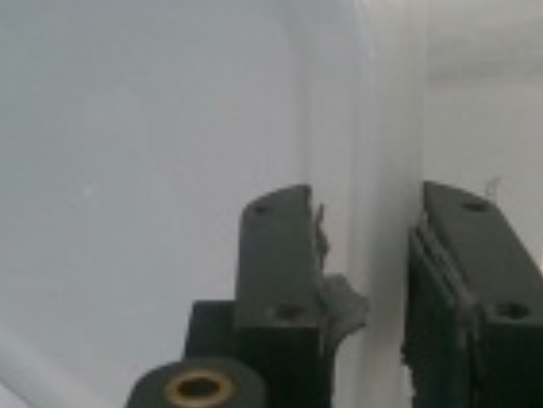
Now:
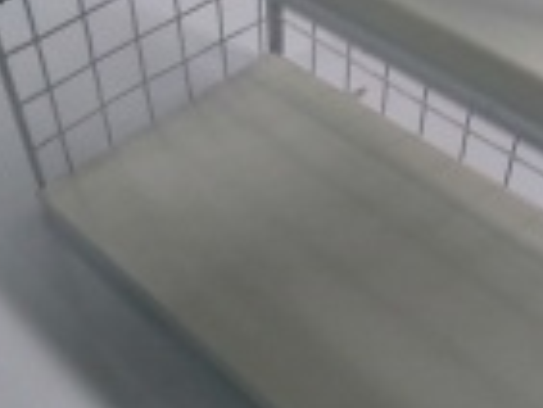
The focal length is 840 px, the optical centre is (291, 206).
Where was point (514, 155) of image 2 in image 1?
hidden
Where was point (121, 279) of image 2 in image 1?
out of view
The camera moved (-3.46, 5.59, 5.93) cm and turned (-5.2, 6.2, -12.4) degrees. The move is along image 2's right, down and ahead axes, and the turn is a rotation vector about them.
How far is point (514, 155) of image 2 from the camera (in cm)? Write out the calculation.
Match in image 1: hidden, so can't triangulate
Depth by eye ≈ 40.3 cm
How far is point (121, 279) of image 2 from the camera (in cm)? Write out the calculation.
Match in image 1: out of view, so can't triangulate
Depth by eye ≈ 35.6 cm
